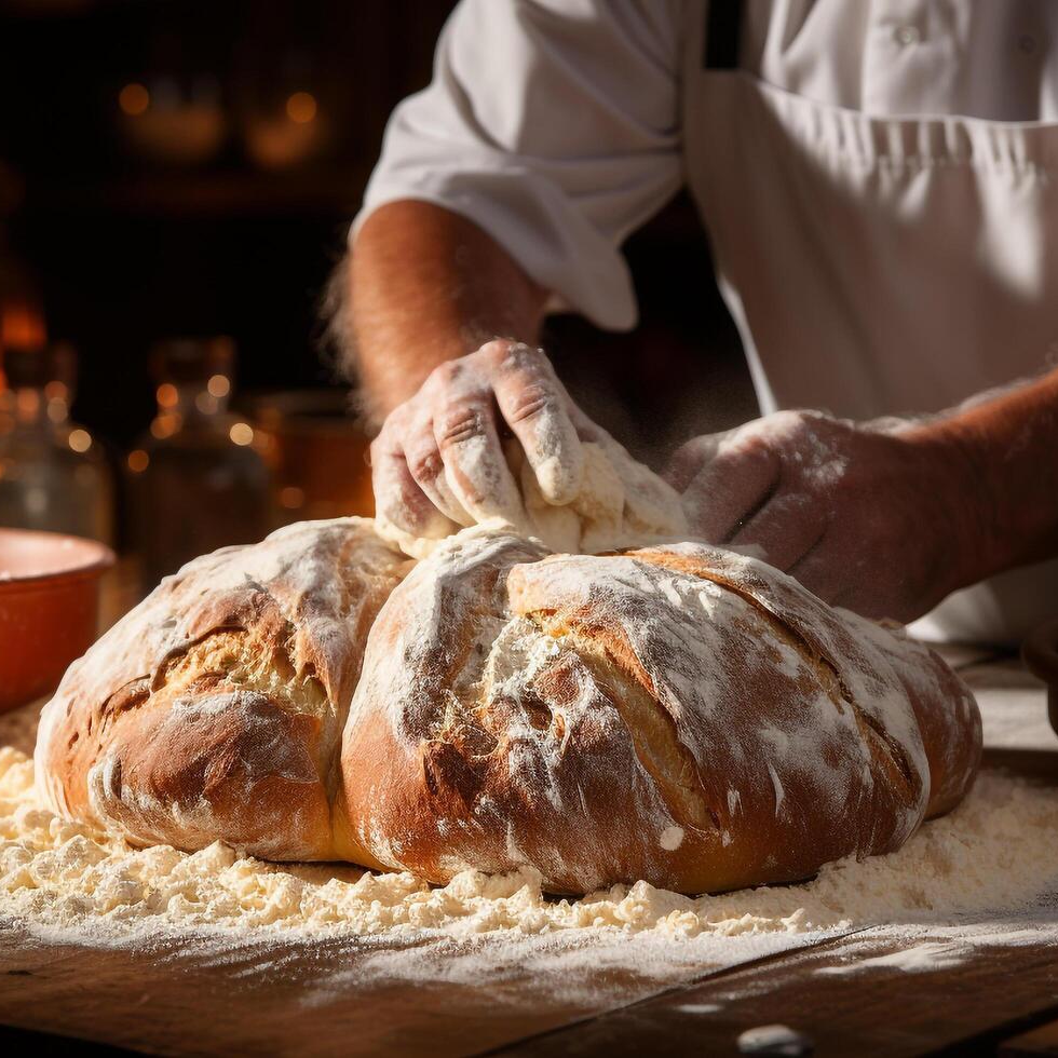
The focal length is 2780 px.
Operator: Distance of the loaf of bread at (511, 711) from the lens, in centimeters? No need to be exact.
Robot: 102 cm
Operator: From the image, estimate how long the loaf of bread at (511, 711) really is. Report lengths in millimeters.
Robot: 344 mm
